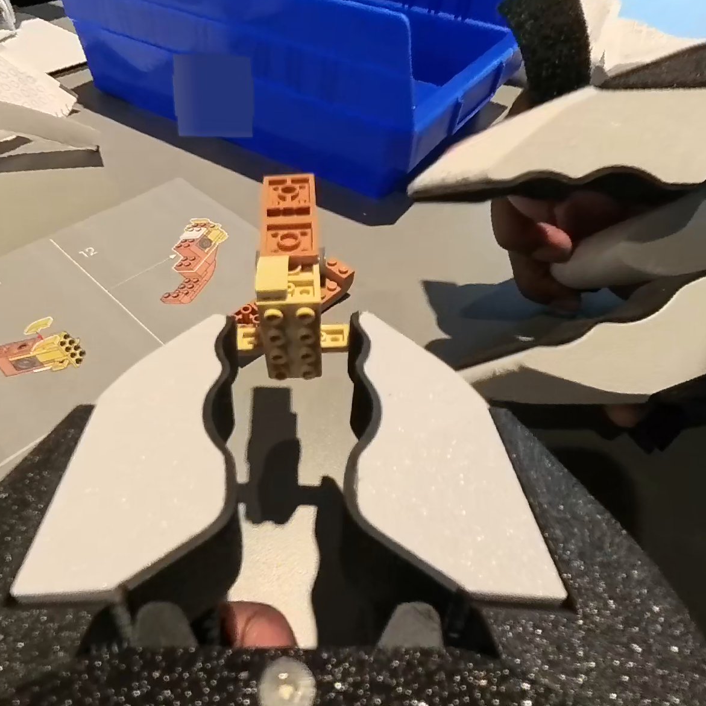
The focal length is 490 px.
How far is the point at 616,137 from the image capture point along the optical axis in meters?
0.145

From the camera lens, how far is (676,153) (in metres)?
0.149

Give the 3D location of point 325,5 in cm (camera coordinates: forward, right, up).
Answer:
(24.3, -1.6, 17.3)

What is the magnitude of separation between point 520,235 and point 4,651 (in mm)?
222

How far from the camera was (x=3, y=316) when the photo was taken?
211 millimetres

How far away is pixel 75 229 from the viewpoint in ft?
0.849

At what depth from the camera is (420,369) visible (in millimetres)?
106

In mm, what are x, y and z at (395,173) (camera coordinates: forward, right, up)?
(300, 22, 109)

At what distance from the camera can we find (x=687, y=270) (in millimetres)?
179

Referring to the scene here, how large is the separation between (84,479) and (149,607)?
0.087 feet

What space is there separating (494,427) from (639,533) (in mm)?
137

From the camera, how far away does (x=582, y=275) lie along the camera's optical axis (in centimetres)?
21.3

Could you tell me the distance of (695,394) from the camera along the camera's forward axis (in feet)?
0.496

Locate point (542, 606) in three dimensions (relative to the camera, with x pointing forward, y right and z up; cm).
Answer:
(6.4, 2.3, -3.2)

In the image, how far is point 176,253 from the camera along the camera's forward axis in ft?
0.839
